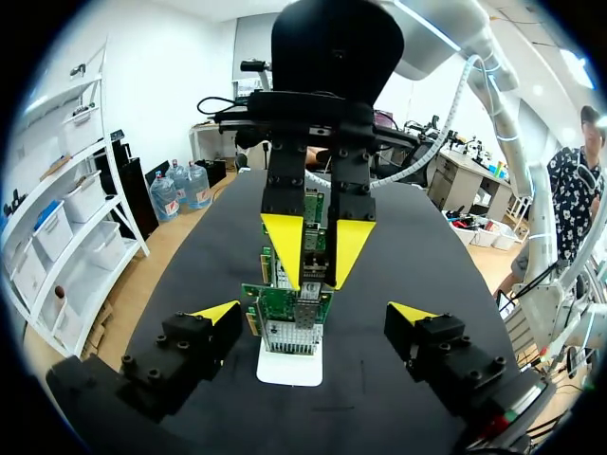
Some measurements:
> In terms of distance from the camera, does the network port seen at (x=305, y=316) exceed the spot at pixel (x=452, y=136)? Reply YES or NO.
NO
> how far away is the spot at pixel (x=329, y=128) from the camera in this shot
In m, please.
0.117
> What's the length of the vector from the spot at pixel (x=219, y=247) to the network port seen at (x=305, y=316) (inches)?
11.6
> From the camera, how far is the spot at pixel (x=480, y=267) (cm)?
138.2
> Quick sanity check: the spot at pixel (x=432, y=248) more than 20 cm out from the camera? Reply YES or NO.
YES
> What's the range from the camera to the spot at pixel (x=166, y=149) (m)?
1.737
